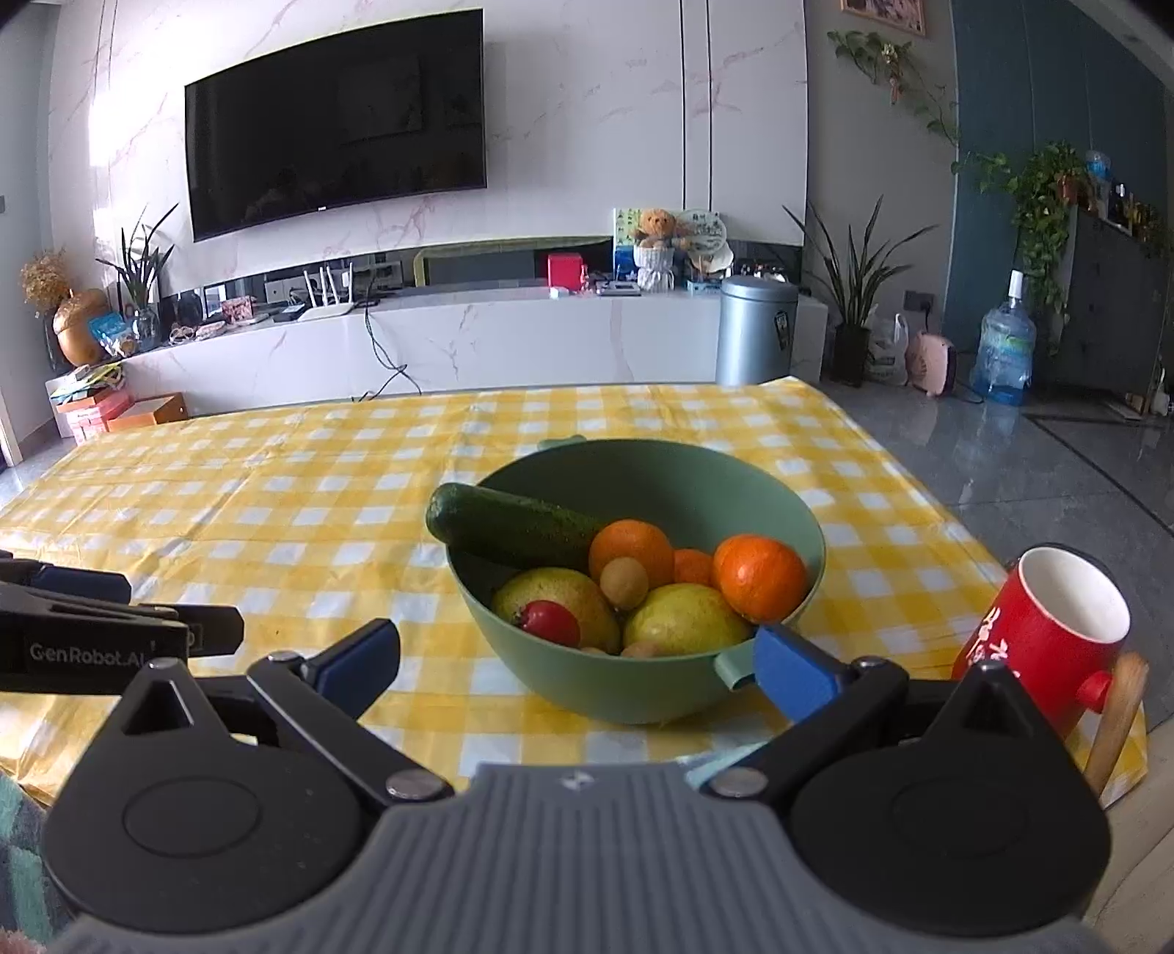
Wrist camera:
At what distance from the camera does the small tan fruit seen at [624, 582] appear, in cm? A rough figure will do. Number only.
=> 27
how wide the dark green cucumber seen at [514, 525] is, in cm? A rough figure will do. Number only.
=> 4
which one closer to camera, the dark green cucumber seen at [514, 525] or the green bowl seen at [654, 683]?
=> green bowl
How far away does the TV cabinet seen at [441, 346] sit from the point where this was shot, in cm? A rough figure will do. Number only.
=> 177
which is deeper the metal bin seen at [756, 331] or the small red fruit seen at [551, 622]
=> metal bin
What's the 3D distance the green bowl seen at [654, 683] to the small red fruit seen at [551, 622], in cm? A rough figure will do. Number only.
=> 5
